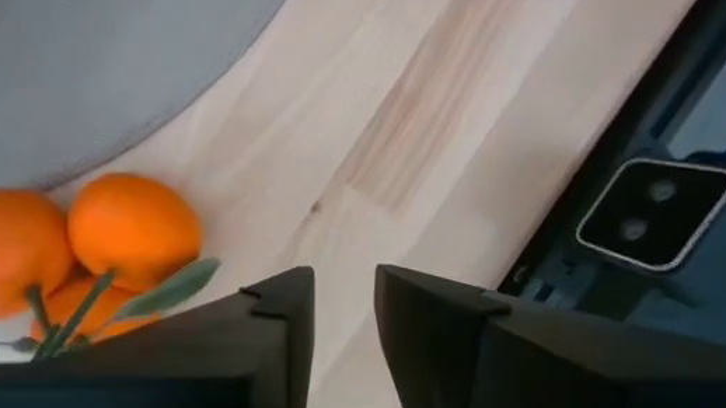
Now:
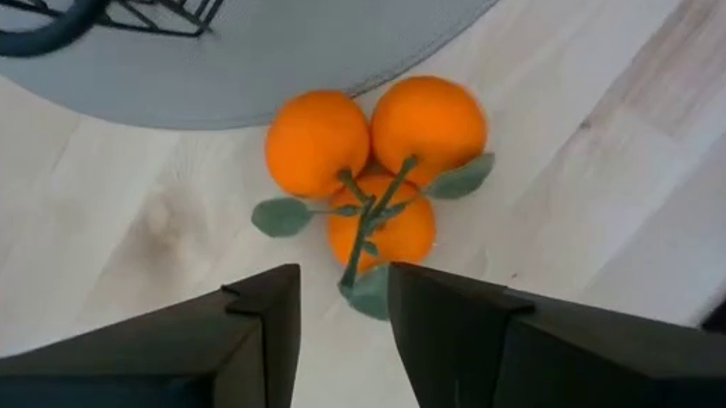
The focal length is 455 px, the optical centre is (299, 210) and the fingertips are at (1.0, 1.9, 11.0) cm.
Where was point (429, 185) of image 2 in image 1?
[128, 304]
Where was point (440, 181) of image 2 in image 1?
[139, 300]
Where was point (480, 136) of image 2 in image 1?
[190, 240]
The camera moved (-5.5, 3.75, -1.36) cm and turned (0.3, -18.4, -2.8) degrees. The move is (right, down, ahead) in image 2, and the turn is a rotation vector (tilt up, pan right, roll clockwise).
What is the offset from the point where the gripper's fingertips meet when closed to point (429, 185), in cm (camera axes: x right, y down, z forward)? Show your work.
Match in image 1: (128, 304)
Lens distortion: small
Corrected for the turn = (128, 304) rotated by (-0.3, 18.4, 2.8) degrees = (277, 296)
Disparity in x = 277 − 429 = -152 px
Pixels from centre = 277 − 299 = -22 px
Depth = (focal length × move right − pixels from centre × move ahead) / disparity = (455 × (-5.5) − (-22) × (-1.36)) / (-152) = (-2502.5 − 29.92) / (-152) = -2532.42 / (-152) = 16.7 cm
Right of the camera = (x − centre x) × depth / focal length = (429 − 299) × 16.7 / 455 = 4.8 cm
Down from the camera = (y − centre y) × depth / focal length = (185 − 210) × 16.7 / 455 = -0.9 cm
Offset = (right, down, depth) − fingertips = (4.8, -0.9, 16.7) − (1.0, 1.9, 11.0) = (3.8, -2.8, 5.7) cm
Between the fingers? no
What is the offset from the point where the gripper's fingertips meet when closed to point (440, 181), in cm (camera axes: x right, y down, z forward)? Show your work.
Match in image 1: (139, 300)
Lens distortion: small
Corrected for the turn = (139, 300) rotated by (-0.3, 18.4, 2.8) degrees = (287, 293)
Disparity in x = 287 − 440 = -153 px
Pixels from centre = 287 − 299 = -12 px
Depth = (focal length × move right − pixels from centre × move ahead) / disparity = (455 × (-5.5) − (-12) × (-1.36)) / (-153) = (-2502.5 − 16.32) / (-153) = -2518.82 / (-153) = 16.5 cm
Right of the camera = (x − centre x) × depth / focal length = (440 − 299) × 16.5 / 455 = 5.1 cm
Down from the camera = (y − centre y) × depth / focal length = (181 − 210) × 16.5 / 455 = -1.1 cm
Offset = (right, down, depth) − fingertips = (5.1, -1.1, 16.5) − (1.0, 1.9, 11.0) = (4.1, -3.0, 5.5) cm
Between the fingers? no
